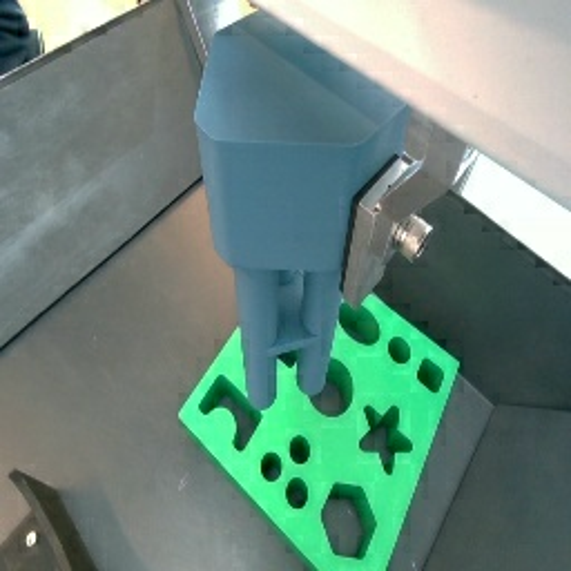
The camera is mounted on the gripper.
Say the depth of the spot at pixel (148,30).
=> 52.7 centimetres
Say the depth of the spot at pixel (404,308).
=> 46.7 centimetres
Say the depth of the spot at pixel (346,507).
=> 37.9 centimetres
